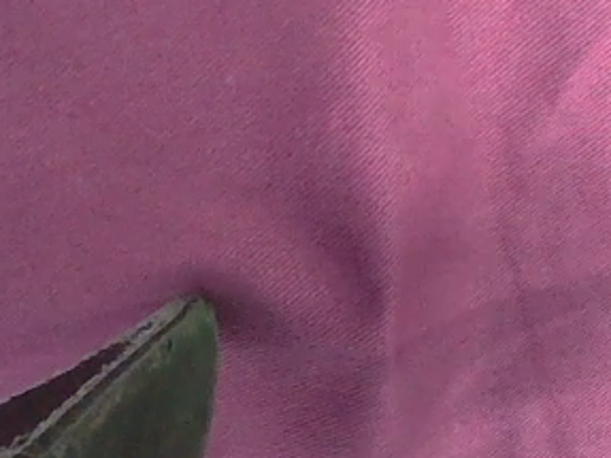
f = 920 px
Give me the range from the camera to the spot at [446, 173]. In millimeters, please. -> ~146mm
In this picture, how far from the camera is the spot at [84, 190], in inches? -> ~5.8in
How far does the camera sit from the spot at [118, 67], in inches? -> ~5.5in
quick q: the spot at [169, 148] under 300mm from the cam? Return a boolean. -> true
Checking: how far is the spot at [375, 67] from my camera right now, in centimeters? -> ~13.9cm
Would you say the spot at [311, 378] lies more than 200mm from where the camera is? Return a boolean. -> false
